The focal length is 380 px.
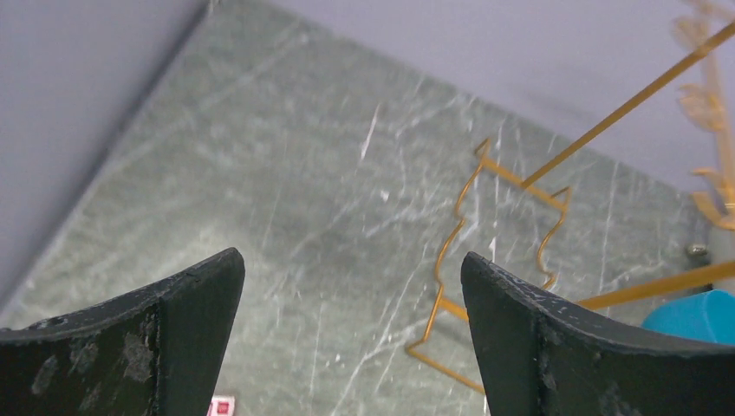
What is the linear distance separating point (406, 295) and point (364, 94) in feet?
1.037

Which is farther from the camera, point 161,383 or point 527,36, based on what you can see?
point 527,36

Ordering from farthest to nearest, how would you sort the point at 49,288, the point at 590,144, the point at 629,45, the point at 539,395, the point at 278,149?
1. the point at 590,144
2. the point at 629,45
3. the point at 278,149
4. the point at 49,288
5. the point at 539,395

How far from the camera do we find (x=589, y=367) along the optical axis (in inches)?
2.47

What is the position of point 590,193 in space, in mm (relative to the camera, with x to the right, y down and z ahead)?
(403, -30, 667)

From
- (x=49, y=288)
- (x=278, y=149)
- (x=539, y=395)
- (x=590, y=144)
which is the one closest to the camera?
(x=539, y=395)

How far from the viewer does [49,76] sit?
12.53 inches

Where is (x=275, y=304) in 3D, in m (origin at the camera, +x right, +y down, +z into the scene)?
(-0.101, 0.105, 0.415)

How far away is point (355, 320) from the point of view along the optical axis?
43.7 cm

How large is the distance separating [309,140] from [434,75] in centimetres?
28.2

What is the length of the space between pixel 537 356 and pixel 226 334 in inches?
3.97

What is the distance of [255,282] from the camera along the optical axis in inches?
16.43

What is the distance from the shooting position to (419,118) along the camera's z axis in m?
0.604

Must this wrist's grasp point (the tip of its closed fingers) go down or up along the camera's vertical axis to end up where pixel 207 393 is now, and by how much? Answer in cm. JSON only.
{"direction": "down", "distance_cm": 4.0}

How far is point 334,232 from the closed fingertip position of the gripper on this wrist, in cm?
32.6

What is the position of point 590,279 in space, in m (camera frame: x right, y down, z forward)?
(0.353, 0.109, 0.584)

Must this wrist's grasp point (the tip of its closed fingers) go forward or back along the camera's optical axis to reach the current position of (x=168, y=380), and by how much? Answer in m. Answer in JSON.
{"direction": "back", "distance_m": 0.057}

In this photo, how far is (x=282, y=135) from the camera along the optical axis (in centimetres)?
50.7

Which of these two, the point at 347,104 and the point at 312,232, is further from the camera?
the point at 347,104

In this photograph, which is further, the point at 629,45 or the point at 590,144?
the point at 590,144

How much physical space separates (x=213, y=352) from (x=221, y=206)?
34.6 centimetres

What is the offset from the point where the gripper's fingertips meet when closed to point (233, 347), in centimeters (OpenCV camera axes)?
(-13.1, 12.3, 23.5)

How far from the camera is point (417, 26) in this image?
596 millimetres

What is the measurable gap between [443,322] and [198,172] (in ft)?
1.162

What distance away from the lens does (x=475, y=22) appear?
572 mm

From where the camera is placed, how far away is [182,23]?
1.722 ft

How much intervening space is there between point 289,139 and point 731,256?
2.375 ft
